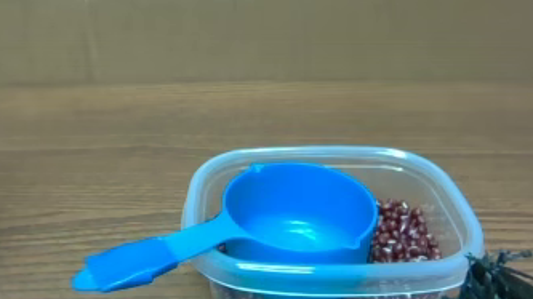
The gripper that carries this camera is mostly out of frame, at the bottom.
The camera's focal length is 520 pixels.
In this image, the small blue scoop sits on the gripper's right.
Ignoring sideways offset, the small blue scoop is ahead of the fingertips along the tool axis by 7.8 in.
